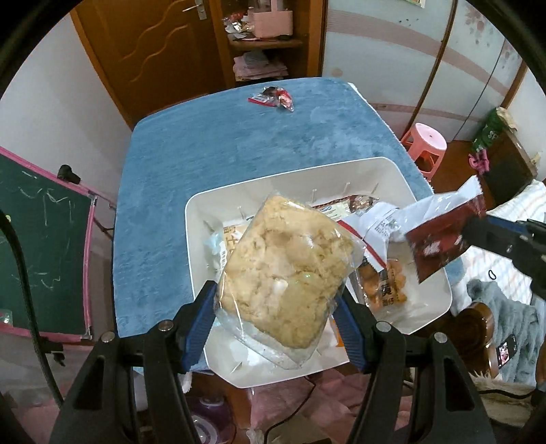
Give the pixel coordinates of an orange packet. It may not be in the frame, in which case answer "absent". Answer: (382, 290)
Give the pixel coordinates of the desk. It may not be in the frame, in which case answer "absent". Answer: (222, 153)
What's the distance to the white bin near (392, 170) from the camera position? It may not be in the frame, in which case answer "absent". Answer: Approx. 28.1 centimeters
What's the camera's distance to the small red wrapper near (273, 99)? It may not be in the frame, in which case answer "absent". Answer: Approx. 44.9 centimeters
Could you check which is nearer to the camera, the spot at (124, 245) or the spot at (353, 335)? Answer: The spot at (353, 335)
